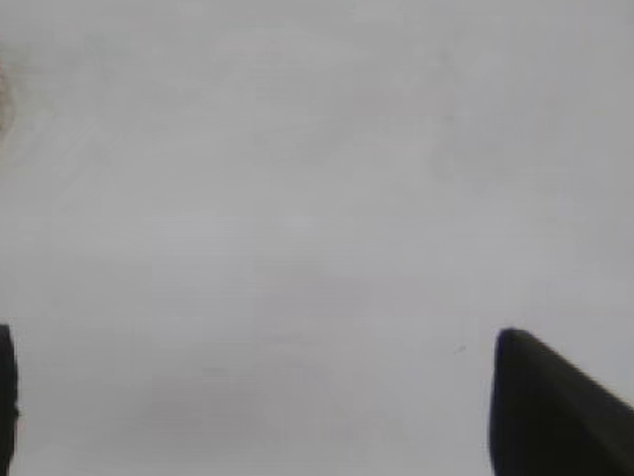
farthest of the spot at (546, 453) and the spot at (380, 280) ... the spot at (380, 280)
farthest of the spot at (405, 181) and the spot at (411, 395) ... the spot at (405, 181)
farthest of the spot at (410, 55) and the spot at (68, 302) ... the spot at (410, 55)
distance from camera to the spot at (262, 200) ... 420 mm
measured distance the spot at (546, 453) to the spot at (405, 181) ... 337 mm
